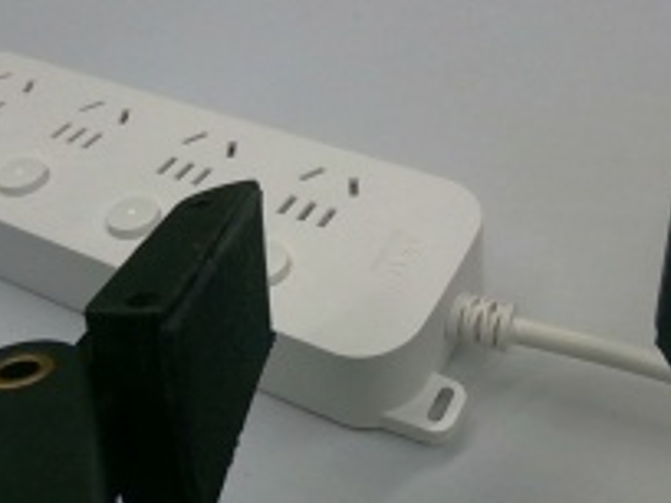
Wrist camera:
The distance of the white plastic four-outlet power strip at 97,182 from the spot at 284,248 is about 6.6 cm.
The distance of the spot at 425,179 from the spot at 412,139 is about 6.8 cm.
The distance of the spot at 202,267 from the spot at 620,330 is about 14.9 cm.
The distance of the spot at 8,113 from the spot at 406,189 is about 13.6 cm.
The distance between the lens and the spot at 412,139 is 27.0 cm.
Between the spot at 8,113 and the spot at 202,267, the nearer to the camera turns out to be the spot at 202,267.
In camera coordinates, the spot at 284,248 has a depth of 18.7 cm.
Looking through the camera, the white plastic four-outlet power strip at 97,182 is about 21.7 cm away.
